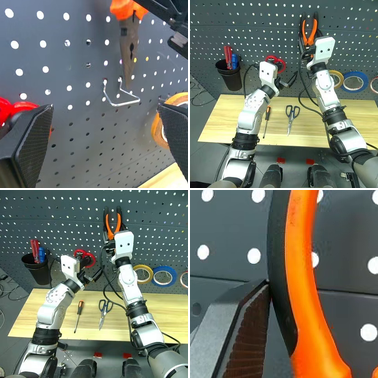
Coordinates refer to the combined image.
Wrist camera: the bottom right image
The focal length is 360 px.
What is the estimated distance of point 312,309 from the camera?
0.295 ft

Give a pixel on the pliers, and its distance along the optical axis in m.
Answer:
(321, 365), 0.086 m

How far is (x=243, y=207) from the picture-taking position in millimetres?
148

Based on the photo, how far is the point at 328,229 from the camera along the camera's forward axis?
0.13 meters

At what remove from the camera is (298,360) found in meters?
0.09

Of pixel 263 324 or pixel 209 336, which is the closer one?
pixel 209 336

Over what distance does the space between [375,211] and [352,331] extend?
4.4 cm

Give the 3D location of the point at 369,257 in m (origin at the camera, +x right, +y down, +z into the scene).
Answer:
(0.031, -0.009, 0.126)

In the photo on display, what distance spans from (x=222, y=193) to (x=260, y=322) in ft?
0.26

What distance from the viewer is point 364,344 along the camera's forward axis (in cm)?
12.7

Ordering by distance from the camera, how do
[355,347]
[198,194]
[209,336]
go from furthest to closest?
1. [198,194]
2. [355,347]
3. [209,336]

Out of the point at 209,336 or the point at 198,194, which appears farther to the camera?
the point at 198,194

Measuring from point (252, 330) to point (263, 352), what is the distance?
0.01 m

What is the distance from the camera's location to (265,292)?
94 mm

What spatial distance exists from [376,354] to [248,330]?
0.06 m

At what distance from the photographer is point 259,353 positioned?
91 mm

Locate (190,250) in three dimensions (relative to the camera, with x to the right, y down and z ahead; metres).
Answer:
(-0.040, -0.015, 0.160)

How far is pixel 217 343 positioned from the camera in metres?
0.07
